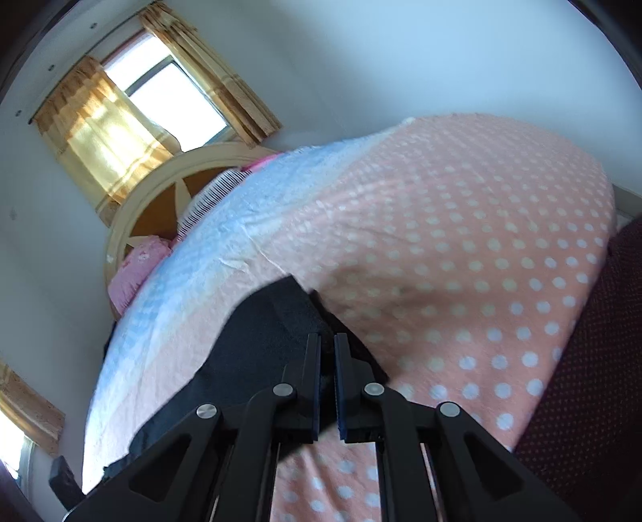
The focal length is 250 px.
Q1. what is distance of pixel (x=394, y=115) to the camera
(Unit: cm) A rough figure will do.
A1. 134 centimetres

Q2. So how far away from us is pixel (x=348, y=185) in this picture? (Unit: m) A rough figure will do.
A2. 0.37 metres

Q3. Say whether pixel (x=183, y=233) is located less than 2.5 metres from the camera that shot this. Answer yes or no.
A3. yes

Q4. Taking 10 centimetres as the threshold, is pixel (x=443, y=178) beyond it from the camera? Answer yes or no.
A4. yes

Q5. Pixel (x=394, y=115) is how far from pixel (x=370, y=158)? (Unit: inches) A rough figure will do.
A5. 52 inches

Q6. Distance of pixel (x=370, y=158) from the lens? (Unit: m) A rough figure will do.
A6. 0.40 metres

